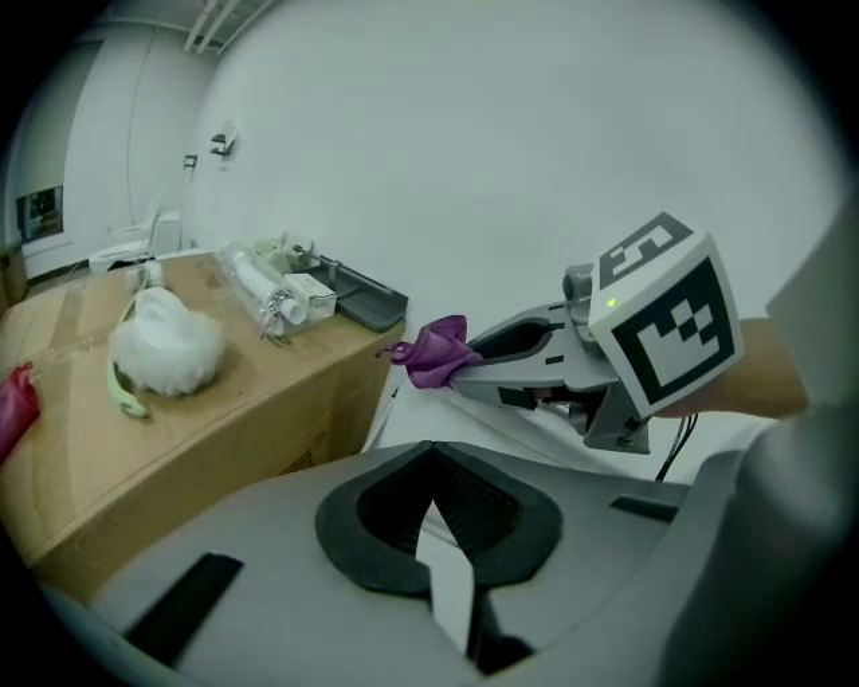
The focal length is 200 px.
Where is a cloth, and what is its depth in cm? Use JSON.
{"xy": [439, 352], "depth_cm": 16.5}
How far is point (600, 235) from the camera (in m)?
0.27
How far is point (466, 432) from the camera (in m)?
0.23
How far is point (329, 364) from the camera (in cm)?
27.1
